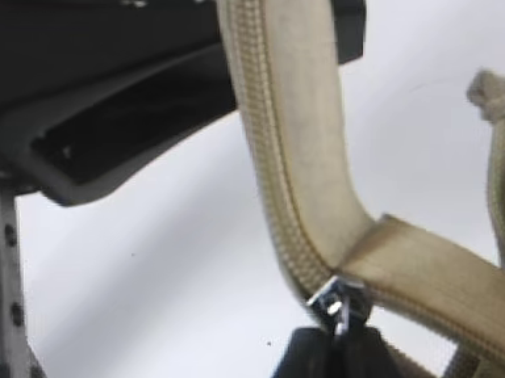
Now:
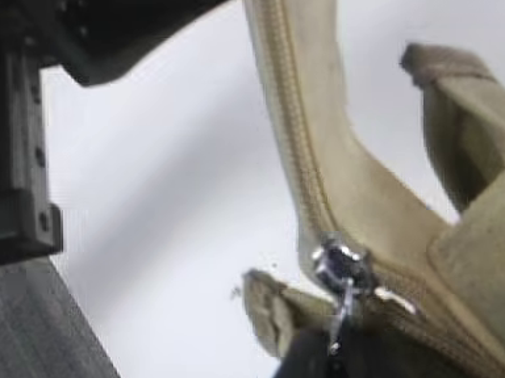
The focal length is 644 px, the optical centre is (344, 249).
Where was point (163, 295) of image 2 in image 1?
[146, 375]
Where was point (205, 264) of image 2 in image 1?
[192, 340]
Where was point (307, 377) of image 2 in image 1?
on the gripper
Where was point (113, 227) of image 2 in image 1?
[91, 301]
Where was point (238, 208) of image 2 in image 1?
[227, 278]
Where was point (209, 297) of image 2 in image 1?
[196, 376]
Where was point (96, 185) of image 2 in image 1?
[72, 257]
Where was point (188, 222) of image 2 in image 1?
[173, 294]
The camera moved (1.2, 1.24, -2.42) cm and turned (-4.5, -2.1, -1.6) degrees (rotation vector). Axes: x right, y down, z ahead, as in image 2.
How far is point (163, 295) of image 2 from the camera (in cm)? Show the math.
Same point in image 1: (146, 375)
Lens distortion: small
Without the rotation = (146, 375) rotated by (4.5, 2.1, 1.6) degrees = (171, 317)
Disparity in y = 317 − 295 = 22 px
Pixels from centre = 317 − 249 = 68 px
Depth = (focal length × move down − pixels from centre × move ahead) ÷ disparity = (644 × 1.24 − 68 × (-2.42)) ÷ 22 = (798.56 − (-164.56)) ÷ 22 = 963.12 ÷ 22 = 43.8 cm
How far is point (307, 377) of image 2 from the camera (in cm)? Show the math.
Same point in image 1: it moves with the camera, so can't triangulate
Depth by eye ≈ 9.8 cm
